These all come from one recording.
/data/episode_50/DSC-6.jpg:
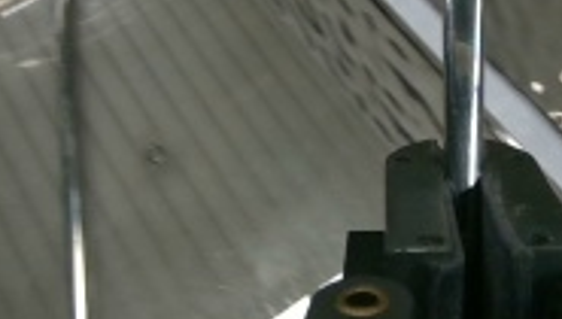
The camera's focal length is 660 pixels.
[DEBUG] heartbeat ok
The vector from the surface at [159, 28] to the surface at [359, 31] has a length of 4.1 inches.
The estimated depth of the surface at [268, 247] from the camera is 9.3 inches.
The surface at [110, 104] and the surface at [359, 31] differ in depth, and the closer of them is the surface at [359, 31].
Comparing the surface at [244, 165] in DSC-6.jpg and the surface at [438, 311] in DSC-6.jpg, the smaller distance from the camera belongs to the surface at [438, 311] in DSC-6.jpg.
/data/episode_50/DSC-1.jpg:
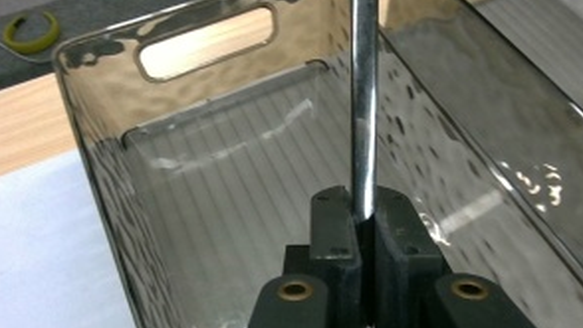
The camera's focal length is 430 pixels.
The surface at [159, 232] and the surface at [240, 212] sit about 1.8 inches from each other.
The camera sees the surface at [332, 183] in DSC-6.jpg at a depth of 9.6 inches.
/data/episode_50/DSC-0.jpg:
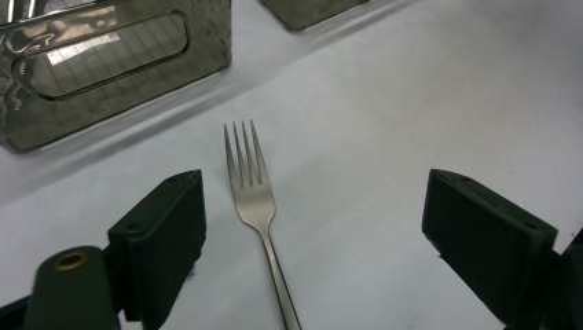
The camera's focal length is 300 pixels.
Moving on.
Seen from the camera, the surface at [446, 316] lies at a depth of 6.7 inches.
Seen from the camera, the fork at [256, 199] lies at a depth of 7.2 inches.
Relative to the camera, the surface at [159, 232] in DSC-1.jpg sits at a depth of 9.7 inches.
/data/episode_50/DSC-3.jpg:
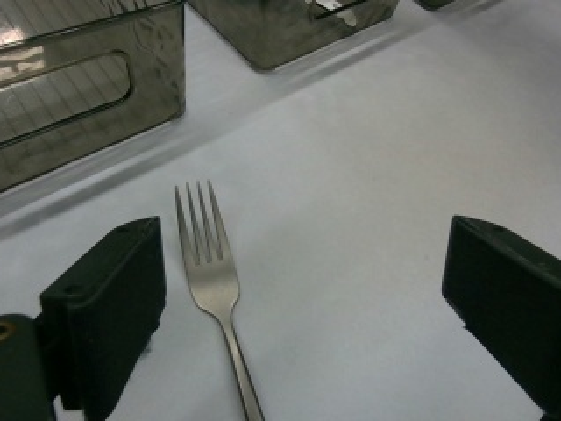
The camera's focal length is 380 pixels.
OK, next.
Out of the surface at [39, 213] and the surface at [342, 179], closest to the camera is the surface at [39, 213].
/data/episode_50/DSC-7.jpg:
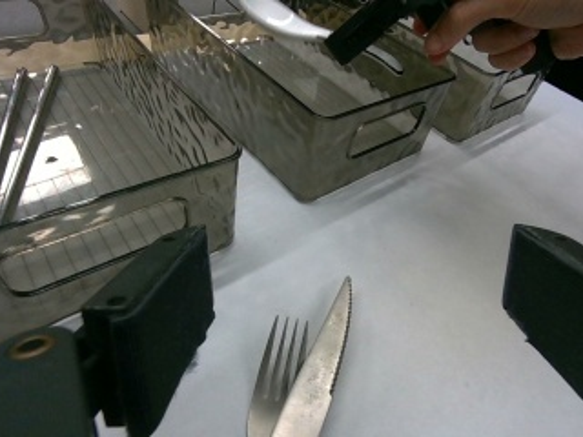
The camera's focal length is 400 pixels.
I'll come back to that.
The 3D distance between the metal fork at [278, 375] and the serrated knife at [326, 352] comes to 1.1 inches.
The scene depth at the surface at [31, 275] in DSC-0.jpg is 5.8 inches.
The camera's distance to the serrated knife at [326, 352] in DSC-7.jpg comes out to 8.0 inches.
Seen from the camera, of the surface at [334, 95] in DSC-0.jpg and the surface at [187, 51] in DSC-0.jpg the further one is the surface at [334, 95] in DSC-0.jpg.
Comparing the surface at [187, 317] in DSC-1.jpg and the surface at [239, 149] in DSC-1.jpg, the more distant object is the surface at [239, 149] in DSC-1.jpg.
